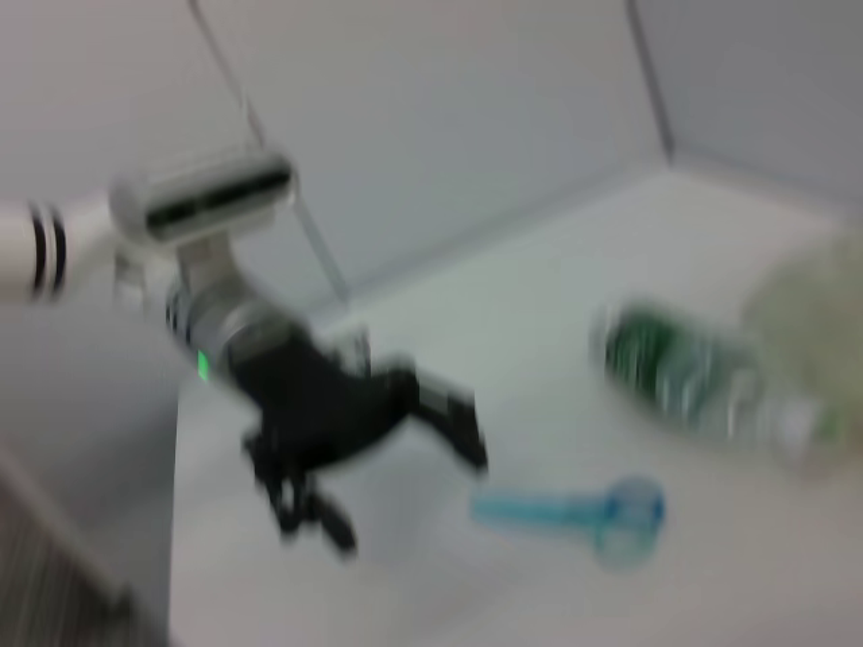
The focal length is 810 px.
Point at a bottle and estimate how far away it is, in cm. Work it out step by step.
Position in the image: (703, 378)
Endpoints: (699, 435), (739, 341)
Size in the image = √((739 - 699)² + (435 - 341)²) = 102 px
Physical size ≈ 5.9 cm
Depth = focal length × physical size / size in the image = 810 × 5.9 / 102 = 46.9 cm
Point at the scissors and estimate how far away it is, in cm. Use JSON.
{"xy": [622, 519], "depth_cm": 45.8}
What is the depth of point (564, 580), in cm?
44.0
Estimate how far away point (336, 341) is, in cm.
81.2
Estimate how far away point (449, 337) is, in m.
0.736
